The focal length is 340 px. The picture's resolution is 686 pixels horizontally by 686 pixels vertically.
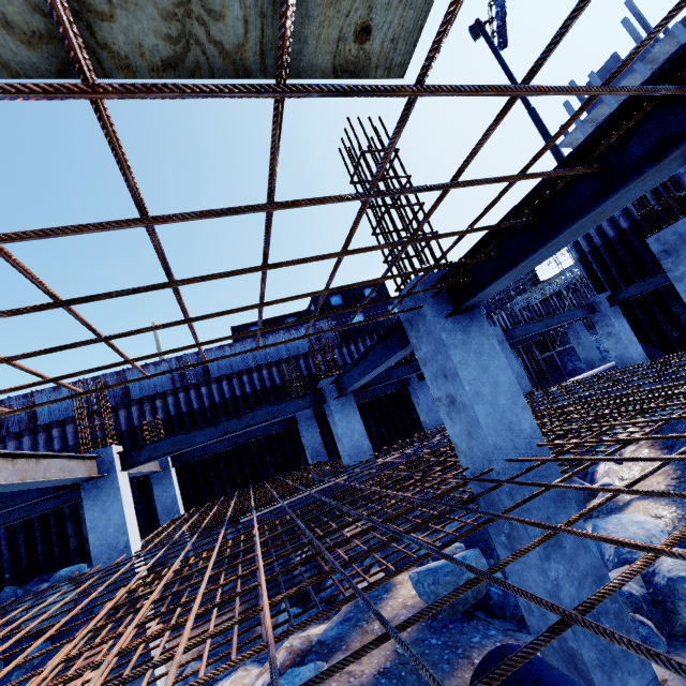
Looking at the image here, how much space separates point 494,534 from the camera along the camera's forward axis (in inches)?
137

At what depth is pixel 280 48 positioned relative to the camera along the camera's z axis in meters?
0.86

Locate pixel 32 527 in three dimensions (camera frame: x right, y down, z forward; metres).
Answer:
(-12.15, 7.24, 13.43)

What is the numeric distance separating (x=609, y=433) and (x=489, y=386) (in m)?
2.61

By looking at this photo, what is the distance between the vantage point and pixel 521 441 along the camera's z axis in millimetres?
3291

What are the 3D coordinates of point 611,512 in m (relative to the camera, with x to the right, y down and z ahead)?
(6.14, 3.89, 7.84)

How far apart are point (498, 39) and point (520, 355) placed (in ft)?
65.7

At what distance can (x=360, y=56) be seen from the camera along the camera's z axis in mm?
1097

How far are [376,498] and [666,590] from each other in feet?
12.5

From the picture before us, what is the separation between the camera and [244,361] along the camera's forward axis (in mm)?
19922

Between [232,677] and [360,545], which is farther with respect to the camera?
[232,677]

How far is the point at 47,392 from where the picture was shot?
16984 mm

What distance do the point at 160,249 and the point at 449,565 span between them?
6093 millimetres

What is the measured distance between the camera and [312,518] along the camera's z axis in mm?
3896

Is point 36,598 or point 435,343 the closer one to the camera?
point 435,343

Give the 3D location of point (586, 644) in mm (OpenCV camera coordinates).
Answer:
(2016, 2495, 2836)

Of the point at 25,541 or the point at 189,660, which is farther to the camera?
the point at 25,541

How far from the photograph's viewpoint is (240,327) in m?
25.6

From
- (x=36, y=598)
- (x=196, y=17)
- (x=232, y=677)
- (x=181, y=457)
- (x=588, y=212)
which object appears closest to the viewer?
(x=196, y=17)

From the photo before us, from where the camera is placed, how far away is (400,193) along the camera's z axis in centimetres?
154

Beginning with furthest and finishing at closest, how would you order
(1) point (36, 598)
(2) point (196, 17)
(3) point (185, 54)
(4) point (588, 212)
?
(1) point (36, 598) → (4) point (588, 212) → (3) point (185, 54) → (2) point (196, 17)

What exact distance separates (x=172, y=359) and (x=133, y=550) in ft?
46.3

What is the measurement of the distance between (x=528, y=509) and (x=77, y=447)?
17.6 m
